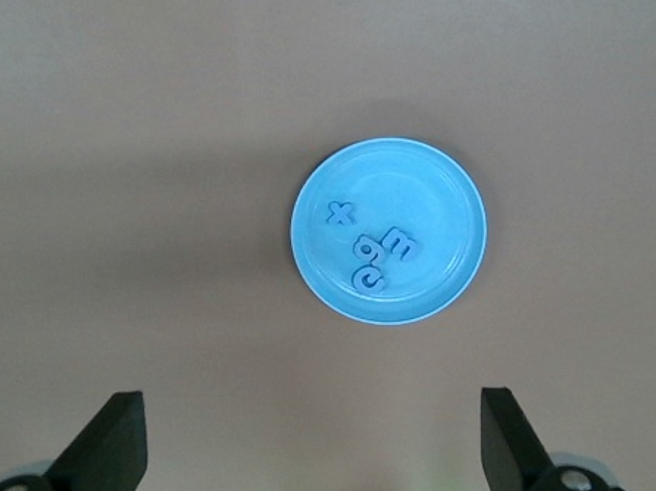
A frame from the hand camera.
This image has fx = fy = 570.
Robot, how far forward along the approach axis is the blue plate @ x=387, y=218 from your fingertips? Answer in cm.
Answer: Roughly 43.0 cm.
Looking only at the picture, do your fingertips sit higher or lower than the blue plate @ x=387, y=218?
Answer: The fingertips are lower in the picture.
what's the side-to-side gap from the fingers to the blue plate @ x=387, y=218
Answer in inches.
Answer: About 2.1 in right, I think.
